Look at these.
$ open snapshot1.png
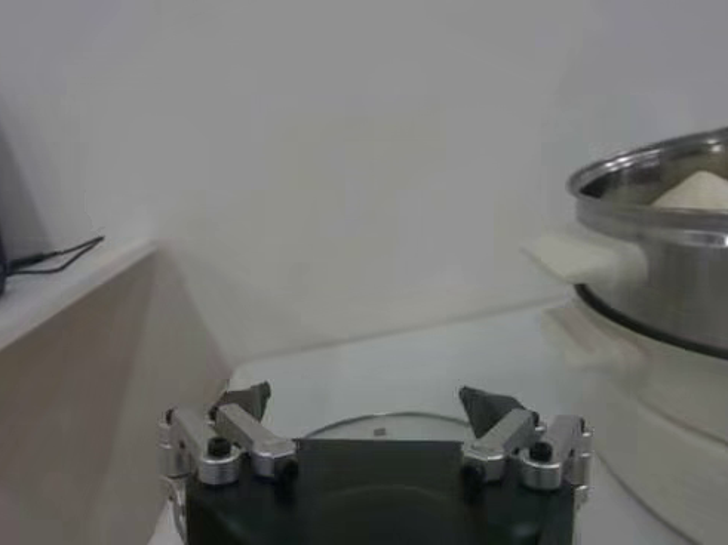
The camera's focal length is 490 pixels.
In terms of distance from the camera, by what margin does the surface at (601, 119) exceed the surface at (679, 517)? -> 285 mm.
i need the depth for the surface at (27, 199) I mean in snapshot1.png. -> 639 mm.
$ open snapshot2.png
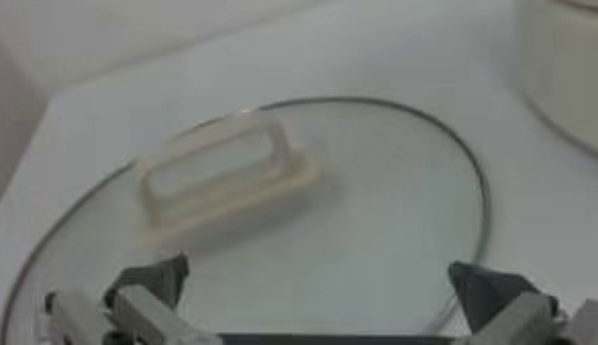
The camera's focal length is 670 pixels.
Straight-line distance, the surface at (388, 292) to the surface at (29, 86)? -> 508 mm.
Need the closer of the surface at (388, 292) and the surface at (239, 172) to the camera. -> The surface at (388, 292).
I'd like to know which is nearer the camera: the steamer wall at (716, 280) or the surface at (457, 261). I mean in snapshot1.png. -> The steamer wall at (716, 280).
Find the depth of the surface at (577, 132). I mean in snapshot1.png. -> 597 mm.
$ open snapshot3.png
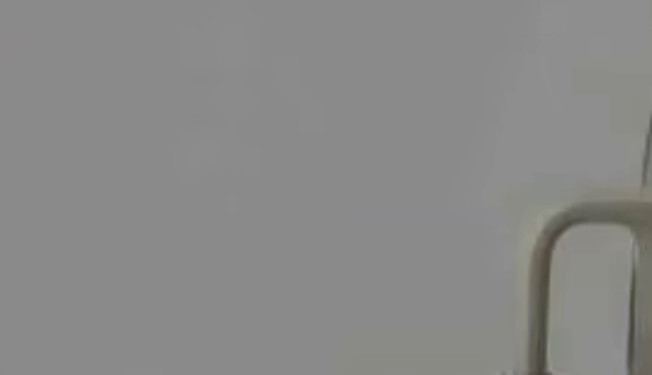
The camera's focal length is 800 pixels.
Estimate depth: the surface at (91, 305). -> 537 mm.
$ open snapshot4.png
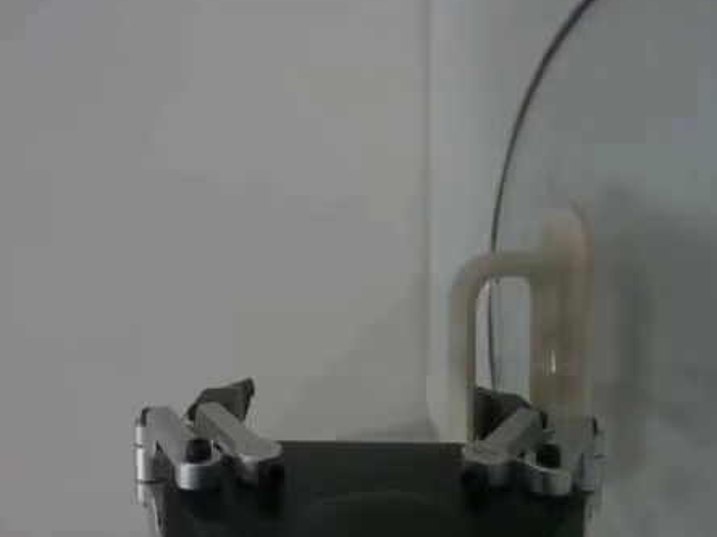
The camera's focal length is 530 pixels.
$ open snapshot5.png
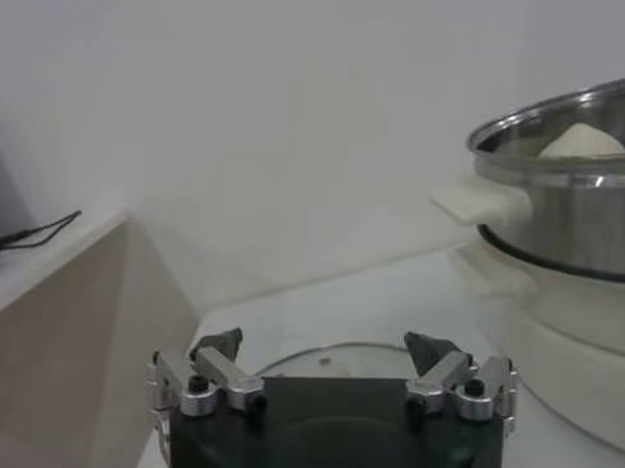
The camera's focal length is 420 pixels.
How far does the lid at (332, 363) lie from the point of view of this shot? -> 476 mm.
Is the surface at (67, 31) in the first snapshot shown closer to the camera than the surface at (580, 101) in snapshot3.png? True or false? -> False.
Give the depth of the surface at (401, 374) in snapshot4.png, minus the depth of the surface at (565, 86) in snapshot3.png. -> 74 mm.
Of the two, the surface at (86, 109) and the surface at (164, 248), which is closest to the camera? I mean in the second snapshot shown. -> The surface at (164, 248).
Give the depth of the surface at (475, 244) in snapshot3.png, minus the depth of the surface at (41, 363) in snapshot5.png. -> -239 mm.
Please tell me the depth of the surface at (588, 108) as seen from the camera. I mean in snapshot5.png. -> 410 mm.
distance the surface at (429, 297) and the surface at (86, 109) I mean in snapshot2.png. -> 409 mm.
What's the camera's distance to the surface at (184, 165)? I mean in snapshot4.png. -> 488 mm.
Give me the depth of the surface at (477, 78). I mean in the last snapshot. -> 590 mm.
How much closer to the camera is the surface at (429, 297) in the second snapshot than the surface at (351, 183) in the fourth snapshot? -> 194 mm.
